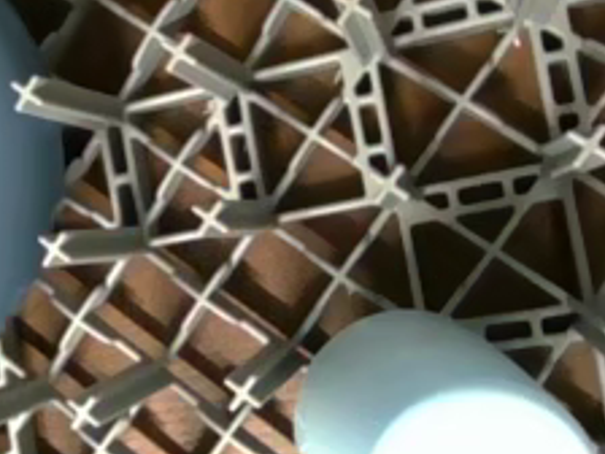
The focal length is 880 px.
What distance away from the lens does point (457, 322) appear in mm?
325

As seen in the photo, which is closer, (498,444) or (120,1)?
(498,444)

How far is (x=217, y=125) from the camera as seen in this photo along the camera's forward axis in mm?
345

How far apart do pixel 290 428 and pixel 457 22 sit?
165 mm

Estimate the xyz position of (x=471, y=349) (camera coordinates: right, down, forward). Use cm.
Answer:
(4.5, 3.4, 25.8)

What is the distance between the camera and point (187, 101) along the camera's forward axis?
13.83 inches

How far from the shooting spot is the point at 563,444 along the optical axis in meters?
0.224

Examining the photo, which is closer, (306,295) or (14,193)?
(14,193)

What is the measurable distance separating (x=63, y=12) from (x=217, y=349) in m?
0.155

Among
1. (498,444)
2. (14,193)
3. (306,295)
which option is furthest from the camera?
(306,295)

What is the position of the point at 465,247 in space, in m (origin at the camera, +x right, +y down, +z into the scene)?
(0.056, 0.007, 0.334)

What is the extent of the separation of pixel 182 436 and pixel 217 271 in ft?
0.236

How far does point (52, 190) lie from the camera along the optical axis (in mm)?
311

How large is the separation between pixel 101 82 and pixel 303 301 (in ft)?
0.404

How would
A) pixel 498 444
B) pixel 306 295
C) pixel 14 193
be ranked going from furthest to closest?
pixel 306 295 → pixel 14 193 → pixel 498 444

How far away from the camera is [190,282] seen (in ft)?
1.137

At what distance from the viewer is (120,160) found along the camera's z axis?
1.162ft

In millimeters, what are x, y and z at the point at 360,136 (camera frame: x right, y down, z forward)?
(19, -33, 335)

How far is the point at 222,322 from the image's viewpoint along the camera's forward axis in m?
0.353

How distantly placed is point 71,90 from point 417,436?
6.66 inches

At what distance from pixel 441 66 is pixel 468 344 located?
0.388ft

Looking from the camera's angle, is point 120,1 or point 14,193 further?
point 120,1

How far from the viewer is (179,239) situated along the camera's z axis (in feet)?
1.136
